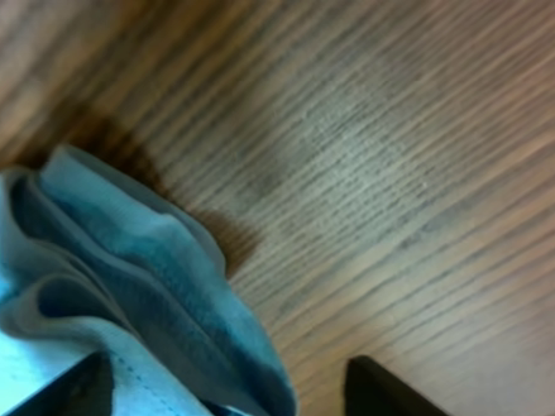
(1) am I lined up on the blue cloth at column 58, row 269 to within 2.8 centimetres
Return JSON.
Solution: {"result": false}
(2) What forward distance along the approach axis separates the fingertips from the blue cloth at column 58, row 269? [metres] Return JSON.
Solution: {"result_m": 0.016}
